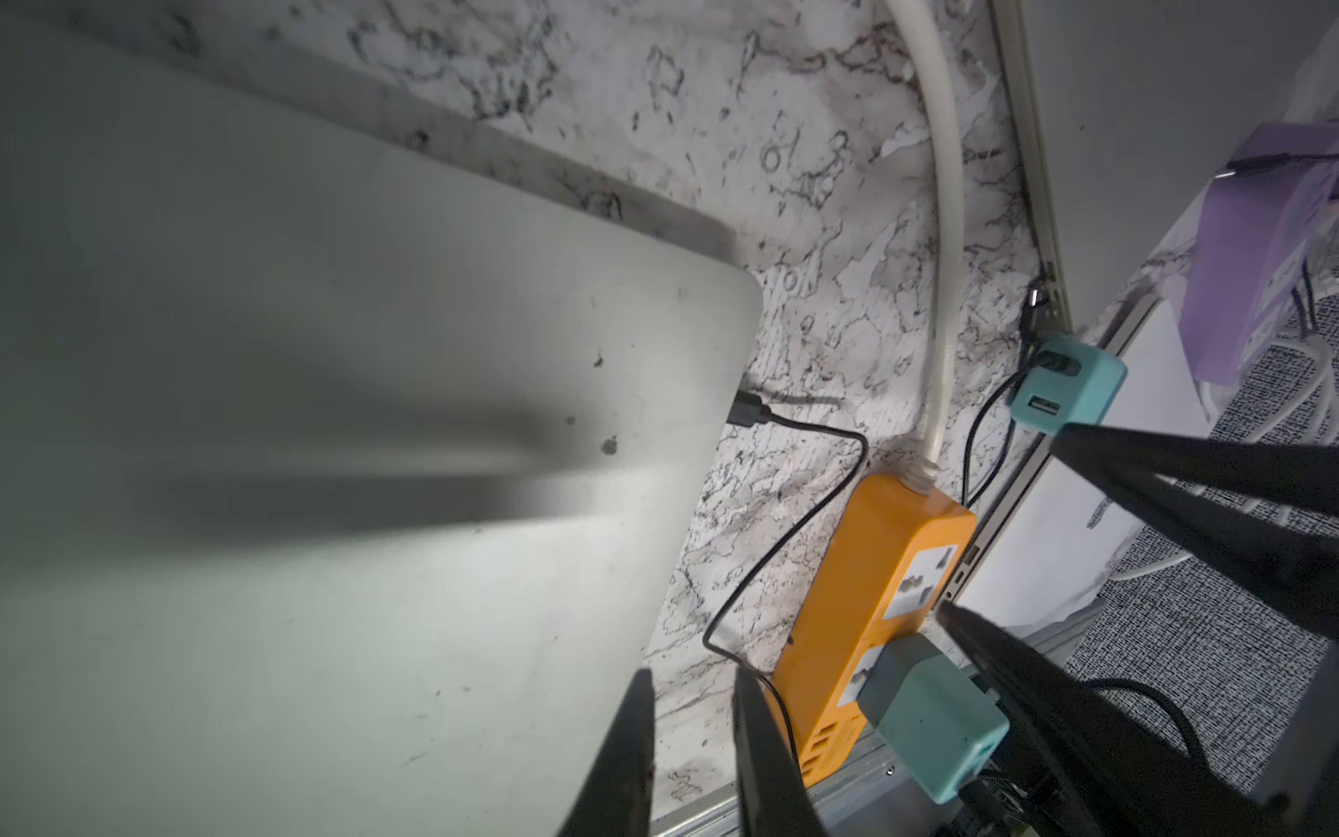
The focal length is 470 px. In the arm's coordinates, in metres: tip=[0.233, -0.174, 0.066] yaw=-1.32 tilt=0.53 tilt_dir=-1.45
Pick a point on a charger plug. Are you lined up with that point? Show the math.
Charger plug: pixel (750, 415)
Going straight down, the gripper lands at: (606, 556)
Gap right in the picture ≈ 0.048 m
Gap up in the picture ≈ 0.026 m
Picture right, in the arm's axes = (cos(yaw), sin(yaw)) = (cos(-1.32), sin(-1.32)) = (0.248, -0.969)
Picture up, in the arm's axes = (-sin(yaw), cos(yaw)) = (0.969, 0.248)
Move = gap right × picture right + gap up × picture up = 0.048 × (0.248, -0.969) + 0.026 × (0.969, 0.248) = (0.037, -0.040) m
Goal = tip + move = (0.233, -0.174) + (0.037, -0.040) = (0.270, -0.214) m
Distance to move = √(0.037² + (-0.040)²) = 0.054 m
Lined up (within 0.02 m)? 0.054 ≥ 0.02, so no
